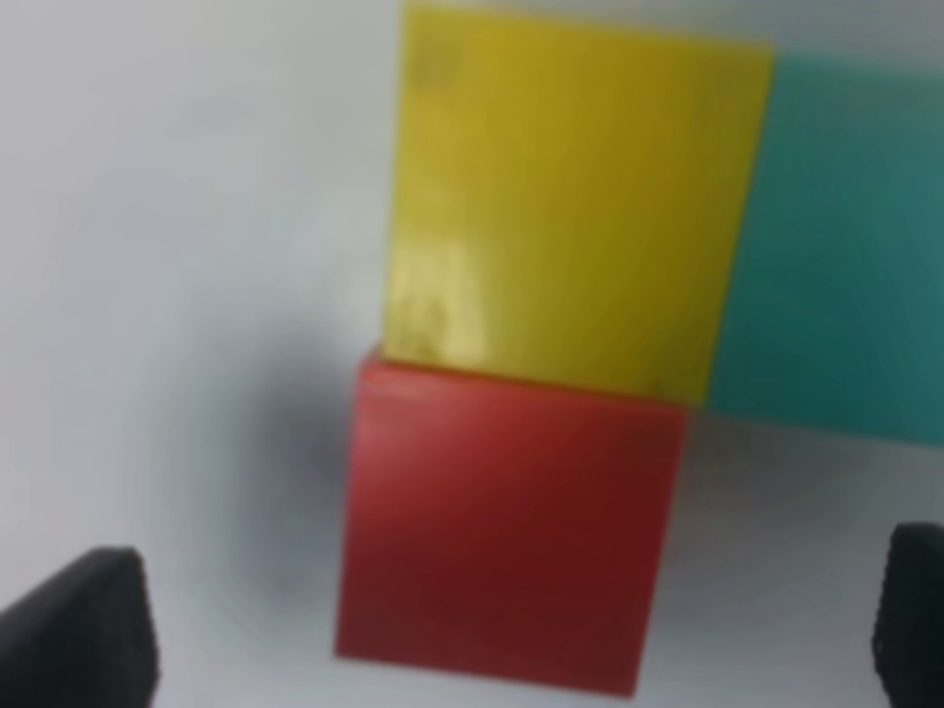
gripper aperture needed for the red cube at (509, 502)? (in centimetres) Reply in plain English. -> To fit around the red cube at (509, 502), the fingers should spread 3.8 centimetres.
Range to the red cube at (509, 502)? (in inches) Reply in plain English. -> The range from the camera to the red cube at (509, 502) is 4.2 inches.
